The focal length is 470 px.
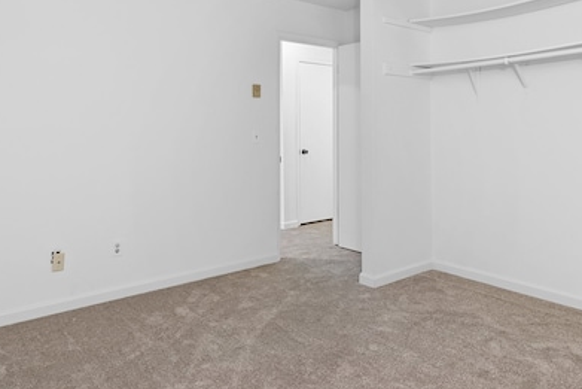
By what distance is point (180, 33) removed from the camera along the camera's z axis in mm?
3501

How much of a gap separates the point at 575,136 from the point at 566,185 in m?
0.33

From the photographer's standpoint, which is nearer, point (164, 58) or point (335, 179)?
point (164, 58)

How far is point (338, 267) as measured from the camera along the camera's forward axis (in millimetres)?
4149

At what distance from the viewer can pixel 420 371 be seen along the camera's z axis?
2.36m

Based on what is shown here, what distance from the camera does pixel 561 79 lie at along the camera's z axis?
310 centimetres

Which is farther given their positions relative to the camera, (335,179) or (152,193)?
(335,179)

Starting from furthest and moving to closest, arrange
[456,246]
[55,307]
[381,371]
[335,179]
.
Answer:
[335,179] > [456,246] > [55,307] > [381,371]

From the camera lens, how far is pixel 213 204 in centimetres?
384

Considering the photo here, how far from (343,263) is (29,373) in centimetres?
261

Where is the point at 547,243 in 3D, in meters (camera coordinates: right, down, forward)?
(1.77, 0.33, 3.30)

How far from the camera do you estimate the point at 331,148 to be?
6099 mm

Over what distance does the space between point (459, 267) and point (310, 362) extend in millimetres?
1905

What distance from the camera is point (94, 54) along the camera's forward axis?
10.3ft

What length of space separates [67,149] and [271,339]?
1802 mm

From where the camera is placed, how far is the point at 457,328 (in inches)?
112

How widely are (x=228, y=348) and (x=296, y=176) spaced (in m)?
3.39

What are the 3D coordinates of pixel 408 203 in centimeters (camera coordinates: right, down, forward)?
(94, 6, 380)

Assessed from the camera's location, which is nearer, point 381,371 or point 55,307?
point 381,371

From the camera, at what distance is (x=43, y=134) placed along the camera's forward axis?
9.81 ft

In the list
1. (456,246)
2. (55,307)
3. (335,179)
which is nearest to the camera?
(55,307)

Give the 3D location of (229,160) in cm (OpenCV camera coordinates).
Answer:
(-51, -29, 390)

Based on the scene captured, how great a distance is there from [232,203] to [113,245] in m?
1.01
